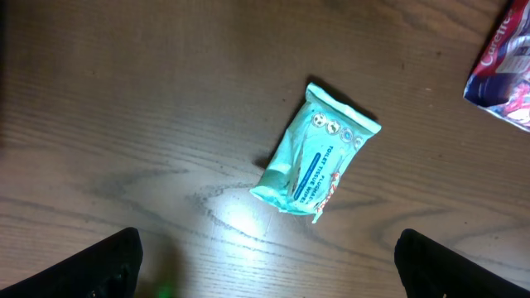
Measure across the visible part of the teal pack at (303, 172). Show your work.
True span ≈ 12.3 cm
Endpoints: (280, 211), (346, 103)
Span in pixels = √((346 - 280)² + (211 - 103)²) = 127 px
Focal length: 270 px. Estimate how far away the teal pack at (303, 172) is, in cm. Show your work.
Depth = focal length × true span / span in pixels = 270 × 12.3 / 127 = 26.1 cm
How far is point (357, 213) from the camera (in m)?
0.307
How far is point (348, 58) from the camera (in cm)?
26.3
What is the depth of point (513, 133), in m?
0.294
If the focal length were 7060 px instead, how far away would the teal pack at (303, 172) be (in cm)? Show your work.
Depth = focal length × true span / span in pixels = 7060 × 12.3 / 127 = 683.8 cm
